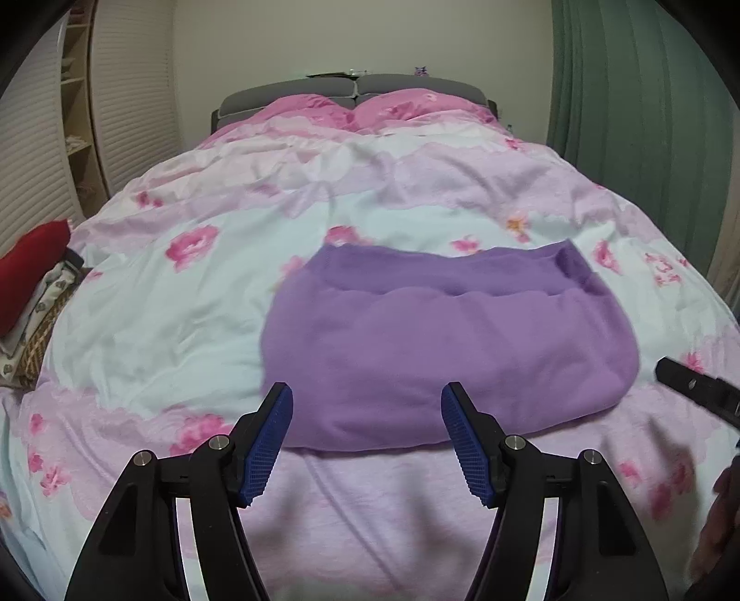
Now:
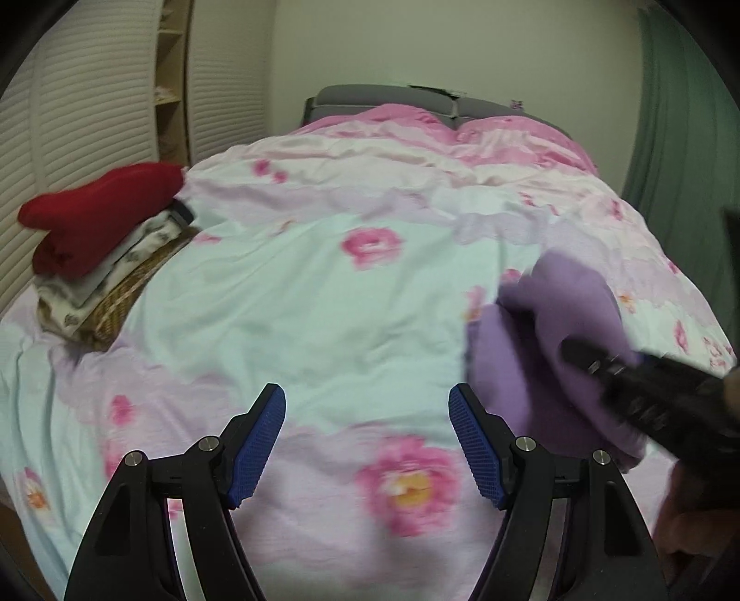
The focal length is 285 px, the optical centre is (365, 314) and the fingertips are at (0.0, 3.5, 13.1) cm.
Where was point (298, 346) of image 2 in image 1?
[133, 351]
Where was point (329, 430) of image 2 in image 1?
[147, 416]
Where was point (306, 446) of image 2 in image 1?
[132, 430]
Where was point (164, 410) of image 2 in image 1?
[66, 422]
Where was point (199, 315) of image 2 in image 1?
[84, 342]
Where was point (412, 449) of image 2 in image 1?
[209, 428]
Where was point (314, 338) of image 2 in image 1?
[142, 341]
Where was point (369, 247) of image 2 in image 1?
[191, 247]
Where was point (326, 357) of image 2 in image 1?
[149, 355]
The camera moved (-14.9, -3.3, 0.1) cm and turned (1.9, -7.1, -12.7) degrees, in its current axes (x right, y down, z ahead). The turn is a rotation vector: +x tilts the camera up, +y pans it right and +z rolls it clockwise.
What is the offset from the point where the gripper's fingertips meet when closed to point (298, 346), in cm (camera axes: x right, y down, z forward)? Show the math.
In image 1: (133, 351)
Lens distortion: too large to triangulate
Depth by eye ≈ 23.4 cm
Right of the camera ≈ -5.7 cm
Down from the camera ≈ 2.8 cm
From the fingertips = (right, down, depth) − fingertips = (-5.7, 2.8, 23.4) − (0.0, 3.5, 13.1) = (-5.7, -0.7, 10.3) cm
If I closed now, would that point be between the fingertips? no
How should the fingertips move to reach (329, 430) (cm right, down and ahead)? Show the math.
In image 1: (147, 416)
Lens distortion: too large to triangulate
Depth by eye ≈ 19.6 cm
Right of the camera ≈ -2.7 cm
Down from the camera ≈ 8.5 cm
From the fingertips = (right, down, depth) − fingertips = (-2.7, 8.5, 19.6) − (0.0, 3.5, 13.1) = (-2.7, 5.0, 6.5) cm
If I closed now, would that point be between the fingertips? no
